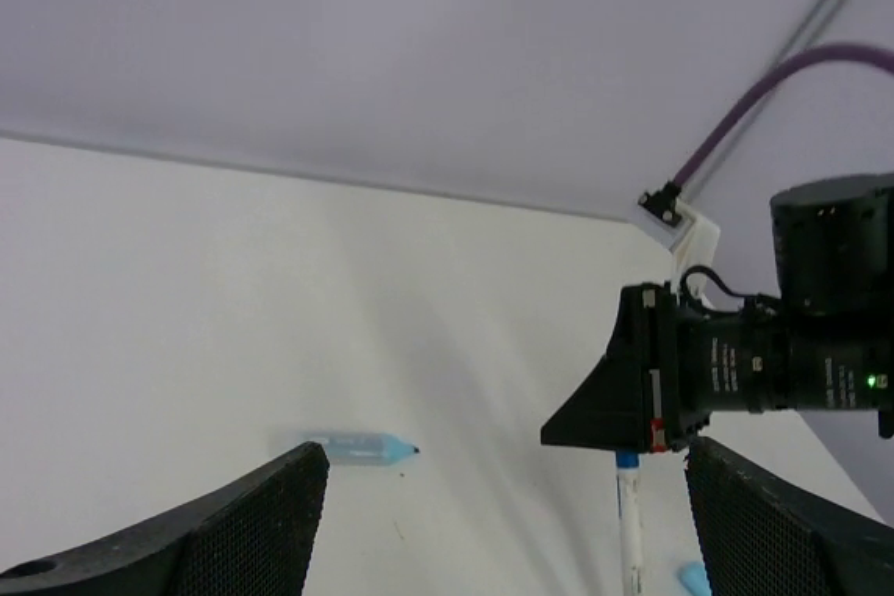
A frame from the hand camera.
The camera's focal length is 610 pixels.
Operator: Which side of the image would the pen at x=630, y=548 move toward on its way to the marker at x=352, y=454, the left or the right?
Robot: Left
Operator: In the frame, which way do you look from the pen at x=630, y=548 to find the marker at x=352, y=454: down or up?
Robot: Up
Operator: fingertips short of the marker at x=352, y=454 after moving the gripper 0.25 meters forward?
Robot: No
